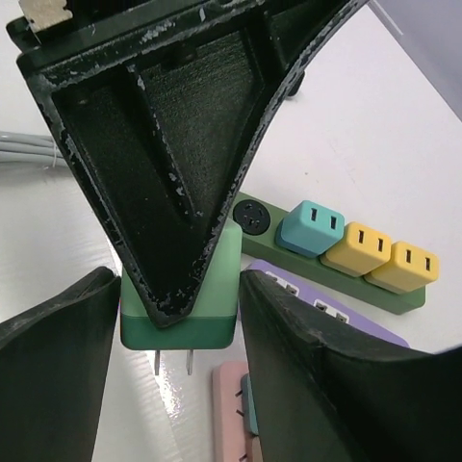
A person faces the camera. To push the yellow plug at (x=412, y=269) toward the dark green power strip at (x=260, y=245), which way should they slide it, their right or left?
A. left
B. right

B

After swapping the yellow plug at (x=412, y=269) with the dark green power strip, is the yellow plug at (x=412, y=269) on the right or left side of the dark green power strip, as seen by the camera?
A. right
B. left

B

If the green USB plug at (x=209, y=326) were exchanged with the teal plug at (x=312, y=228), would the green USB plug at (x=209, y=326) have to travel rightward in the camera's view?
A. no
B. yes

B

Suppose the dark green power strip were placed in the green USB plug at (x=209, y=326)'s spot. Would it appear larger in the camera image than it does now?
A. no
B. yes

B

To bring the camera into contact with one of the dark green power strip or the green USB plug at (x=209, y=326), which needs more travel?
A. the dark green power strip
B. the green USB plug

A

If this photo were flipped upside down, would the dark green power strip appear above the green USB plug at (x=209, y=326)?
A. no
B. yes

A

